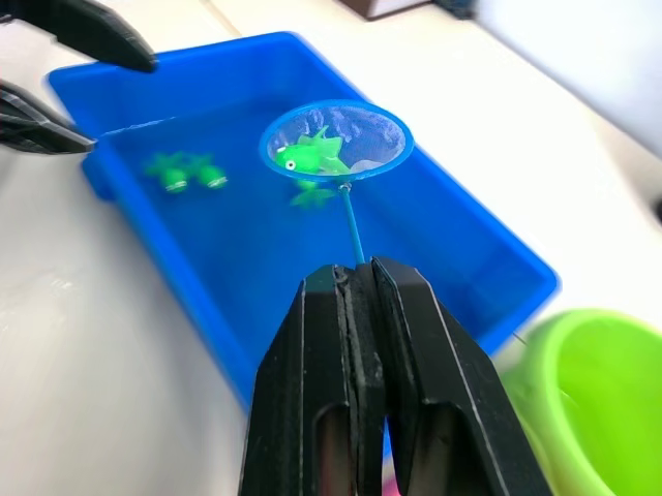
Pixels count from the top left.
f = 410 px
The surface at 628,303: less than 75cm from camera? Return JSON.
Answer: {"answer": true}
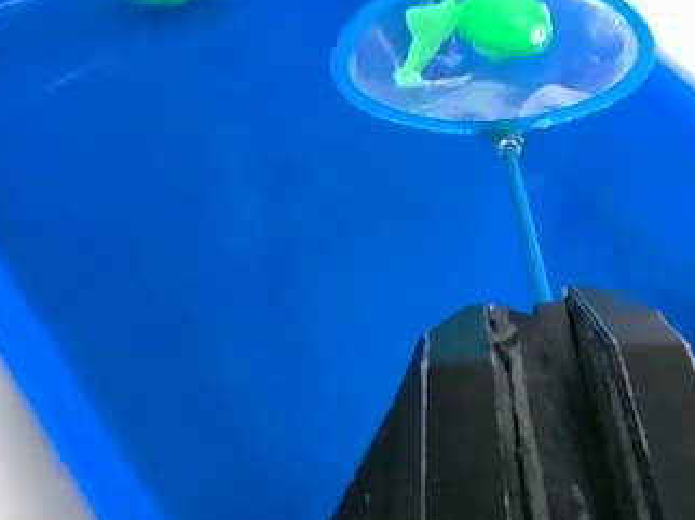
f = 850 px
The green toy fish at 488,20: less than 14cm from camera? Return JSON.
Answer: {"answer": false}
